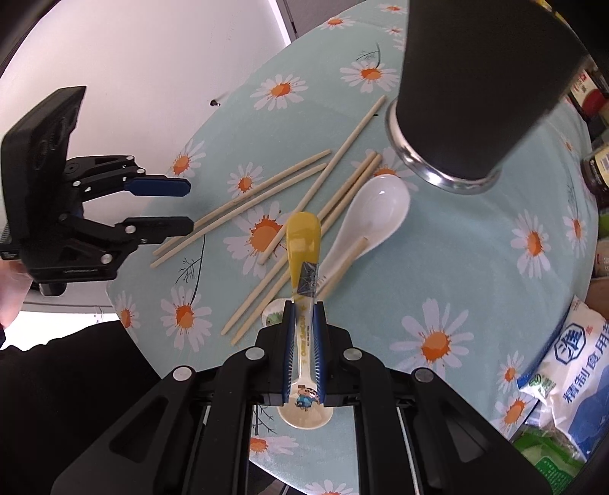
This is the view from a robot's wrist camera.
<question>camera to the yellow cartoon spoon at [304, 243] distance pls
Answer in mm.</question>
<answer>Roughly 109 mm from the viewpoint.</answer>
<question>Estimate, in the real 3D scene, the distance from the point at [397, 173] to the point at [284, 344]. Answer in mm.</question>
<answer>156 mm or so.</answer>
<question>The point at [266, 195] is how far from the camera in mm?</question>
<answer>It's 194 mm away.</answer>
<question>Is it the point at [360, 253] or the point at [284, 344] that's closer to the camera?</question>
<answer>The point at [284, 344], I think.</answer>
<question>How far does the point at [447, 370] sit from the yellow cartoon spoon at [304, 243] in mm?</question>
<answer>Roughly 152 mm.</answer>
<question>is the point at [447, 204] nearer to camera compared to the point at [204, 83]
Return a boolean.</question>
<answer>True</answer>
